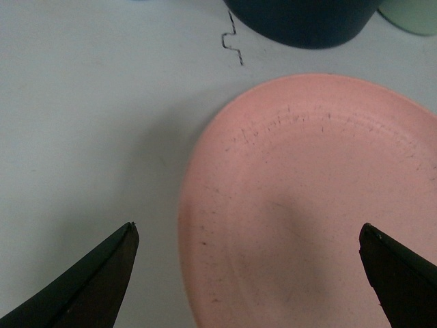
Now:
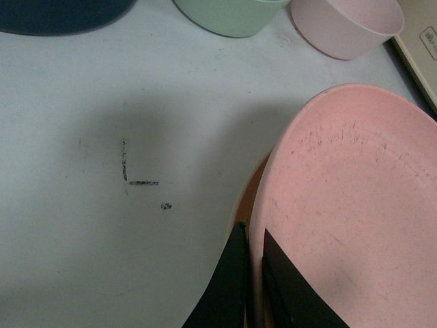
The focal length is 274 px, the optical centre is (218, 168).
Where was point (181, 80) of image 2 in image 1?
[415, 73]
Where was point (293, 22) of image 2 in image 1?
out of view
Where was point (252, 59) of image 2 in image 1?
out of view
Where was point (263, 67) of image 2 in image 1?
out of view
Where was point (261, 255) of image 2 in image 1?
on the gripper
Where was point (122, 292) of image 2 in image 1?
out of view
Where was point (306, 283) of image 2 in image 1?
on the gripper
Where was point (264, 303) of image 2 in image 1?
on the gripper
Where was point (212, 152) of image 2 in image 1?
out of view
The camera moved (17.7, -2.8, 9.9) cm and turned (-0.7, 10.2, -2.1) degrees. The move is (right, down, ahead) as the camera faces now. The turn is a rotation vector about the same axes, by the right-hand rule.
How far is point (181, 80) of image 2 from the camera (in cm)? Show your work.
Match in image 1: (415, 73)
Lens distortion: small
With the camera's turn undone = (415, 73) rotated by (0.7, -10.2, 2.1) degrees = (352, 85)
Parallax in x = 352 - 181 = 171 px
Pixels from centre = 352 - 218 = 134 px
Depth = (focal length * move right - pixels from centre * move ahead) / parallax = (274 * 17.7 - 134 * 9.9) / 171 = (4849.8 - 1326.6) / 171 = 3523.2 / 171 = 20.6 cm
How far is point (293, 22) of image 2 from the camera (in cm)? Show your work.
Match in image 1: out of view, so can't triangulate
Depth by eye: about 28.6 cm
